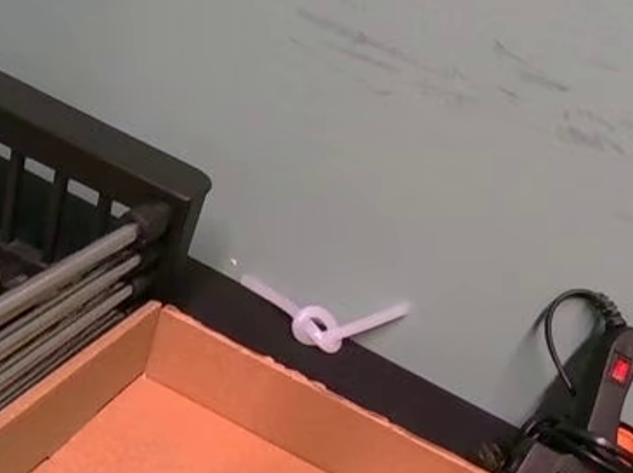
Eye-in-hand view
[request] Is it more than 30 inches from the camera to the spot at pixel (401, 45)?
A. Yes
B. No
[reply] B
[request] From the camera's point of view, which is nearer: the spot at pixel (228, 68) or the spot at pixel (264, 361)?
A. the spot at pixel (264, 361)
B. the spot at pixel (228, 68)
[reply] A
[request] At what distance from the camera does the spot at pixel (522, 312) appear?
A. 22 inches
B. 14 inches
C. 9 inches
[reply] B
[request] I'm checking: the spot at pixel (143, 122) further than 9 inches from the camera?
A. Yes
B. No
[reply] A
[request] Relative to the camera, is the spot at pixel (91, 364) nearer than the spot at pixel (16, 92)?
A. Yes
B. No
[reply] A
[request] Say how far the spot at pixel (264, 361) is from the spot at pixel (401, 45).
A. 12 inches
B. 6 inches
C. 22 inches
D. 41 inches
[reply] B
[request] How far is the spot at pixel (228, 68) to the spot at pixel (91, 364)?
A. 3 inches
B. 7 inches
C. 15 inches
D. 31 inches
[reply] B
